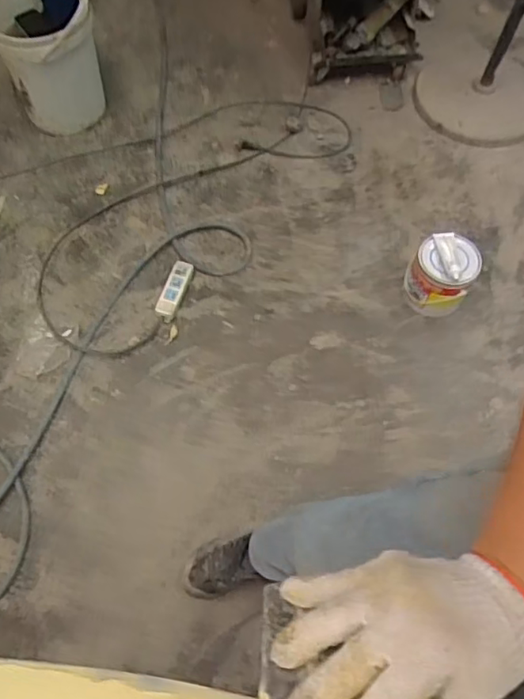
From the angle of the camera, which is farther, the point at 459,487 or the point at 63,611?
the point at 63,611

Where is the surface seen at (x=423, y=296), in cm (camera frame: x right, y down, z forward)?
(40.1, -13.3, 146.0)

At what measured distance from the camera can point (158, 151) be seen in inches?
66.22

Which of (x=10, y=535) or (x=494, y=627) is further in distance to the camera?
(x=10, y=535)

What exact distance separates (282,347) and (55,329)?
57.9 cm

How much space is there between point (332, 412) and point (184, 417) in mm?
357

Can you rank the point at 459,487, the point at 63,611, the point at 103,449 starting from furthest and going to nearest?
the point at 103,449
the point at 63,611
the point at 459,487

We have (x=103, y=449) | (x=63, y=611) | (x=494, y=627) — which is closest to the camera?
(x=494, y=627)

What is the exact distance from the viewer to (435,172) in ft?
5.521

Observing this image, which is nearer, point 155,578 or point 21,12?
point 155,578

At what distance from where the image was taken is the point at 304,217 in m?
1.639

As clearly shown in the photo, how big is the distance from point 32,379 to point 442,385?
1.007m

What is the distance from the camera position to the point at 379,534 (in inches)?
27.40

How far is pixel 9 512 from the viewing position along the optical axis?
50.07 inches

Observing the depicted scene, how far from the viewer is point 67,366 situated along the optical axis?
140.2 cm

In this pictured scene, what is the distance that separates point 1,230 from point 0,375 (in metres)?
0.421

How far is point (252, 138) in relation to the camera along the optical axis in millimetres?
1712

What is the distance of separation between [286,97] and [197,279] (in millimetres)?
692

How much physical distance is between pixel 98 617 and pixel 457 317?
110.4 cm

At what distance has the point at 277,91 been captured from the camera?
1.766m

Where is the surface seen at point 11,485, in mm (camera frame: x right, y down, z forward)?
(-571, 310, 1292)

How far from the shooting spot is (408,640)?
33.9 cm

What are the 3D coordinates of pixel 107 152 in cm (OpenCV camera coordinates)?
(-45.5, -57.9, 166.4)
